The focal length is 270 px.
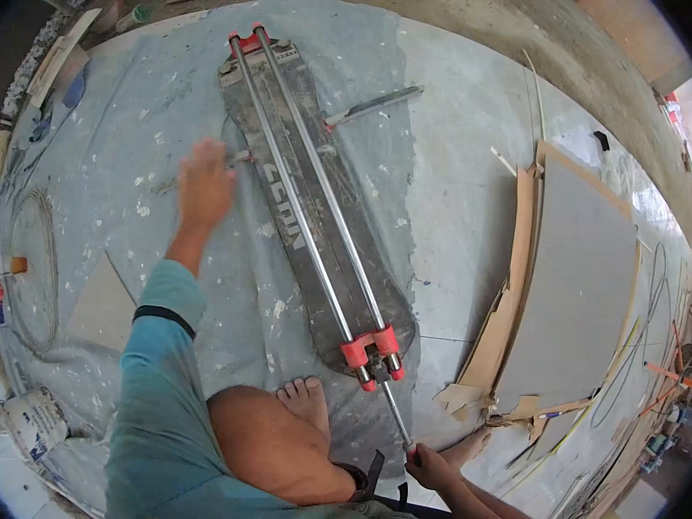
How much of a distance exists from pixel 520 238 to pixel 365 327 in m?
0.398

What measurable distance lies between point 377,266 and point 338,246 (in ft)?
0.254

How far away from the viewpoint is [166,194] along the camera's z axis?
18.52 inches

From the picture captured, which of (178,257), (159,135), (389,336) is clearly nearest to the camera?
(178,257)

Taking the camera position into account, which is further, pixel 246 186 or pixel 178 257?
pixel 246 186

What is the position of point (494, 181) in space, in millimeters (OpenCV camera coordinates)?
(333, -174, 509)

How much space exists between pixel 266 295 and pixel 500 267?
1.634 ft

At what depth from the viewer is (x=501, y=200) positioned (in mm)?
517

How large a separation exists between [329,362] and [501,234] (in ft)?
1.492

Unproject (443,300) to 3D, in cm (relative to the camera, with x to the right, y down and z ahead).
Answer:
(20.2, 8.3, 51.8)

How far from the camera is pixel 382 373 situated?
1.384 feet

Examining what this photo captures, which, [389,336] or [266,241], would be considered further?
[266,241]

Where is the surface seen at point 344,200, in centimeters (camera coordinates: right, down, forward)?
(-0.2, -10.5, 46.5)

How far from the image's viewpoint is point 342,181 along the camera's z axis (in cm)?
46.3

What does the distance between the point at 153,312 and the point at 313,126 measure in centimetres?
40.9

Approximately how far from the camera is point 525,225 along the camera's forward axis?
0.508 metres

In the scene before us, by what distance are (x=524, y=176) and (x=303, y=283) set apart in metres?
0.552

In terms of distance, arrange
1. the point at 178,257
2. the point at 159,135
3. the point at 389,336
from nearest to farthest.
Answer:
the point at 178,257
the point at 389,336
the point at 159,135

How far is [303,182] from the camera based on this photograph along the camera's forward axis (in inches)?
18.11

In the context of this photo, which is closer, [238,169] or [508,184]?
[238,169]

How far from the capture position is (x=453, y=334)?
524mm

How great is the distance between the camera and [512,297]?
0.506 metres

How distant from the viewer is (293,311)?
0.494 metres
